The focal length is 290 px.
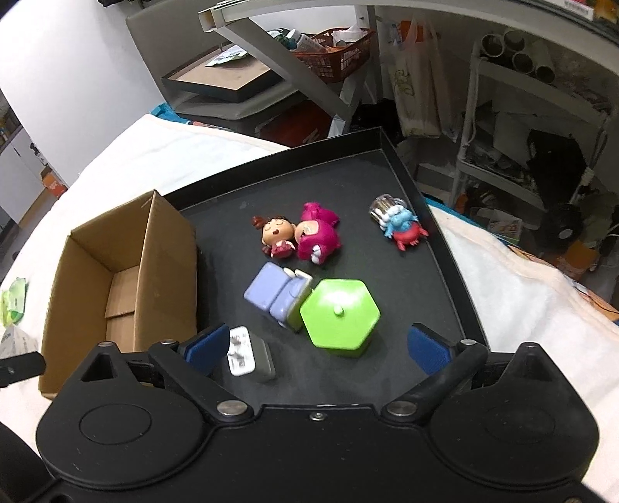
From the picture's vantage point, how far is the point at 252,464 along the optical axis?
0.040m

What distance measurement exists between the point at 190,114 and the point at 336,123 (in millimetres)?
385

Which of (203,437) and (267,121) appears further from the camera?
(267,121)

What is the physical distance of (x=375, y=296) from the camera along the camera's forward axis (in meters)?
0.248

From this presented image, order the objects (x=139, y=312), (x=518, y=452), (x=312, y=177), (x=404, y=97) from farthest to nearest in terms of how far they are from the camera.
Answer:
(x=404, y=97) > (x=312, y=177) > (x=139, y=312) > (x=518, y=452)

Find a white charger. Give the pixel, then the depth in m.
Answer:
[247, 353], 0.196 m

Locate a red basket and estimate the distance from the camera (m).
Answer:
(335, 52), 0.465 m

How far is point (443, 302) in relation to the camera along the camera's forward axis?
0.231 meters

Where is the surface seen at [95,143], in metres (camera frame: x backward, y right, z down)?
(-1.172, -1.261, -0.629)

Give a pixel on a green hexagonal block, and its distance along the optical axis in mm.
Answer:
(339, 315), 195 mm

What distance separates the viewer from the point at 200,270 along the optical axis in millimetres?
303

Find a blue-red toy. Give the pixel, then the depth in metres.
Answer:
(400,226), 0.258 metres

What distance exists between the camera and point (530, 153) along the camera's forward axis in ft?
1.612

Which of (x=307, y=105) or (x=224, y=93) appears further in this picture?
(x=307, y=105)

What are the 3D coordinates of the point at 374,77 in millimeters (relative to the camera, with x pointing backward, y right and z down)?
(-686, 158, -496)

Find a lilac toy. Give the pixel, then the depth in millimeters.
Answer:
[276,296], 222 millimeters

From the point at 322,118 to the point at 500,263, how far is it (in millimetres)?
689

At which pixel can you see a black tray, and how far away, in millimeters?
(436, 232), 235 millimeters

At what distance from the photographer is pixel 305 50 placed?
1.567 feet

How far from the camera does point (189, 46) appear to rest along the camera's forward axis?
689 millimetres

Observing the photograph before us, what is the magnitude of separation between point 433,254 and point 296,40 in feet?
1.637

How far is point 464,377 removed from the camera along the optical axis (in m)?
0.067

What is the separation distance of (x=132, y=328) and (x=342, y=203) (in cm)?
27.9
